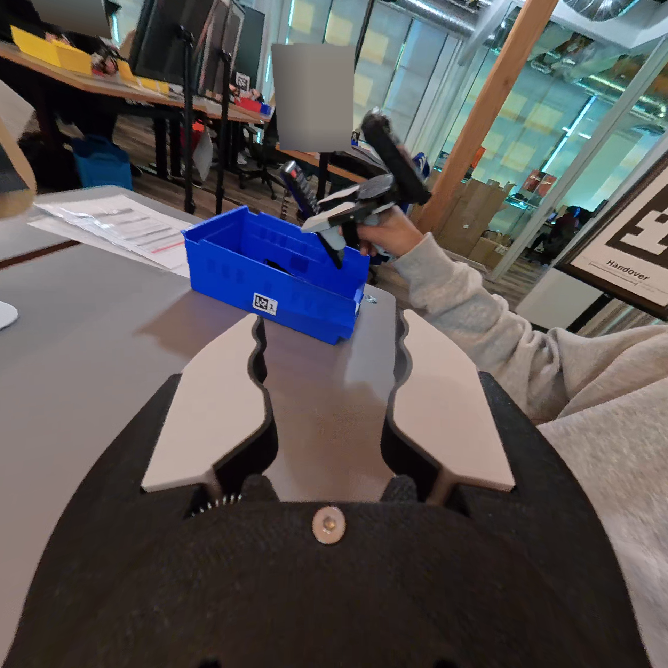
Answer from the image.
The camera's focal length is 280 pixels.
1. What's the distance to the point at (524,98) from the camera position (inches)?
183.4 inches
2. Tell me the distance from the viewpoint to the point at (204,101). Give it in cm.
283.2 centimetres
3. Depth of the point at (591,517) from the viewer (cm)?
5.4 centimetres
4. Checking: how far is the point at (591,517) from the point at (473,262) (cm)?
481.1 centimetres
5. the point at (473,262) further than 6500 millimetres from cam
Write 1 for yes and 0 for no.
0
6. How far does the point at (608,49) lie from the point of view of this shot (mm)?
3405 millimetres
